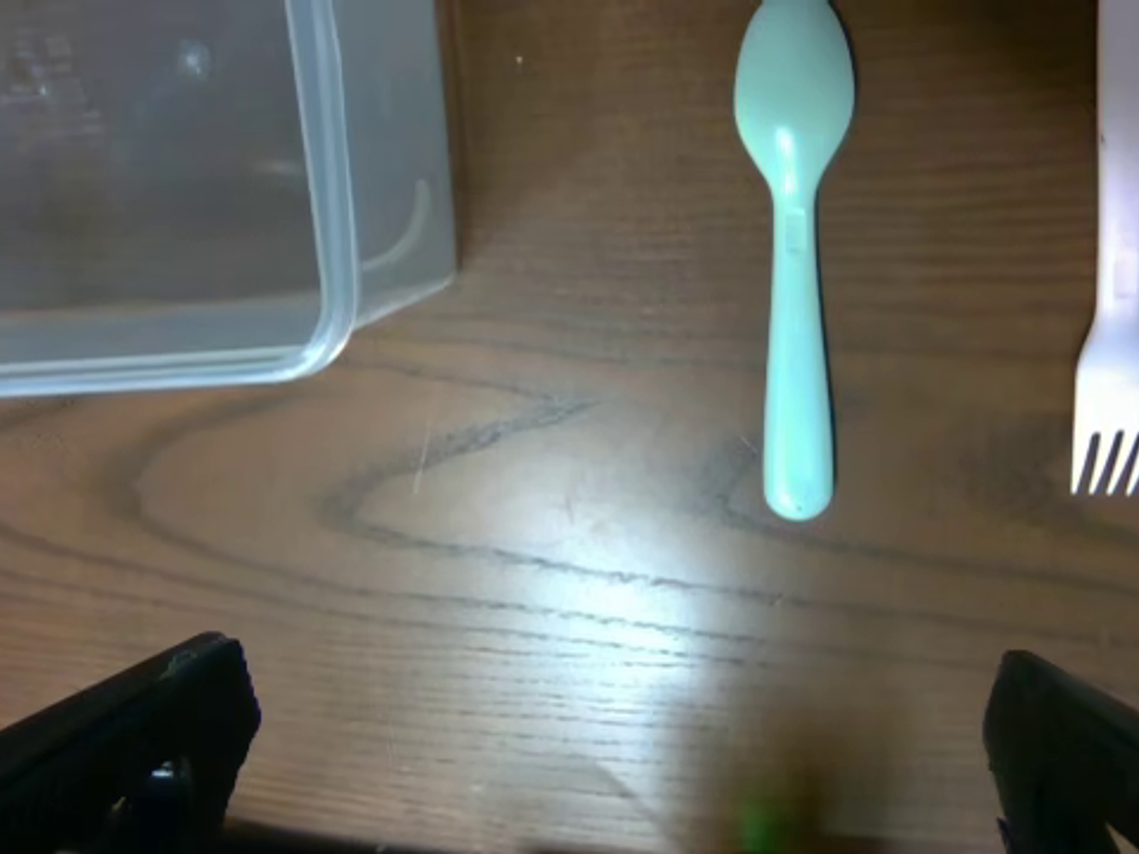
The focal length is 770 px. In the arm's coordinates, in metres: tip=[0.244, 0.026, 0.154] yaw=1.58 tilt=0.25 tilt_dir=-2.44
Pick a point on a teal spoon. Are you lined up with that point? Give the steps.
Teal spoon: pixel (796, 84)
Spot straight below the gripper: (690, 410)
Offset right in the picture ~ 0.028 m
Offset up in the picture ~ 0.099 m
Picture right, in the arm's axes = (cos(yaw), sin(yaw)) = (cos(1.58), sin(1.58)) = (-0.009, 1.000)
Picture up, in the arm's axes = (-sin(yaw), cos(yaw)) = (-1.000, -0.009)
Move = offset right * picture right + offset up * picture up = 0.028 * (-0.009, 1.000) + 0.099 * (-1.000, -0.009) = (-0.099, 0.027) m
Target = tip + move = (0.244, 0.026) + (-0.099, 0.027) = (0.145, 0.053) m
Length of the move = sqrt((-0.099)**2 + 0.027**2) = 0.103 m
Lined up (within 0.02 m)? 0.103 >= 0.02, so no
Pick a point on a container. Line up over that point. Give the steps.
Container: pixel (153, 167)
Spot straight below the gripper: (690, 410)
Offset right in the picture ~ -0.188 m
Offset up in the picture ~ 0.080 m
Picture right, in the arm's axes = (cos(yaw), sin(yaw)) = (cos(1.58), sin(1.58)) = (-0.009, 1.000)
Picture up, in the arm's axes = (-sin(yaw), cos(yaw)) = (-1.000, -0.009)
Move = offset right * picture right + offset up * picture up = -0.188 * (-0.009, 1.000) + 0.080 * (-1.000, -0.009) = (-0.078, -0.189) m
Target = tip + move = (0.244, 0.026) + (-0.078, -0.189) = (0.166, -0.163) m
Length of the move = sqrt((-0.078)**2 + (-0.189)**2) = 0.204 m
Already lined up (within 0.02 m)? 0.204 >= 0.02, so no
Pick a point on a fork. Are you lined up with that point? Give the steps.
Fork: pixel (1123, 387)
Spot straight below the gripper: (690, 410)
Offset right in the picture ~ 0.126 m
Offset up in the picture ~ 0.015 m
Picture right, in the arm's axes = (cos(yaw), sin(yaw)) = (cos(1.58), sin(1.58)) = (-0.009, 1.000)
Picture up, in the arm's axes = (-sin(yaw), cos(yaw)) = (-1.000, -0.009)
Move = offset right * picture right + offset up * picture up = 0.126 * (-0.009, 1.000) + 0.015 * (-1.000, -0.009) = (-0.016, 0.126) m
Target = tip + move = (0.244, 0.026) + (-0.016, 0.126) = (0.228, 0.152) m
Length of the move = sqrt((-0.016)**2 + 0.126**2) = 0.127 m
Lined up (within 0.02 m)? 0.127 >= 0.02, so no
